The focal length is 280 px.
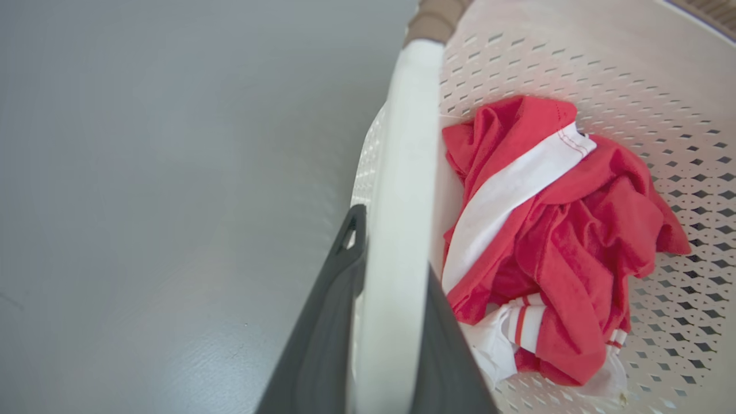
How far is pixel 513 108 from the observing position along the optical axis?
0.567 ft

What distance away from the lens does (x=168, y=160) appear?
0.593 ft

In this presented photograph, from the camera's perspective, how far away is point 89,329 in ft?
0.55

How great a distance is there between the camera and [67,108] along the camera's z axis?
0.16 m

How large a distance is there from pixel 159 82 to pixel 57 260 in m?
0.13

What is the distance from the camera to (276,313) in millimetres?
201

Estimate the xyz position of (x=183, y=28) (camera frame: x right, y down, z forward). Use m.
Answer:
(-0.124, -0.115, 0.183)

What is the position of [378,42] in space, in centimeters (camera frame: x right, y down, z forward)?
(0.9, -12.5, 22.3)

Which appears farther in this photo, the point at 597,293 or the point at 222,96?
the point at 222,96

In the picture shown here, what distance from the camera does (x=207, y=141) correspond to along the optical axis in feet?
0.62

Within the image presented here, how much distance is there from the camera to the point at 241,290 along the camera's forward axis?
19.5cm

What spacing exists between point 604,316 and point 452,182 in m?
0.12

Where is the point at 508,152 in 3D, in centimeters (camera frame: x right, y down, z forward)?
(8.0, -2.6, 15.8)

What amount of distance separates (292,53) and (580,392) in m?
0.31

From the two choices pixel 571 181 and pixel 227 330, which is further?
pixel 227 330

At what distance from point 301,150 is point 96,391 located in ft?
0.67

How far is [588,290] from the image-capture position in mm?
149

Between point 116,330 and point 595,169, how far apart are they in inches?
12.21

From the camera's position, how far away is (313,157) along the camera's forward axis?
0.682ft

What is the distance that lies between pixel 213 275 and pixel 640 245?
26.6 centimetres

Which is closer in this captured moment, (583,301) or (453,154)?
(583,301)
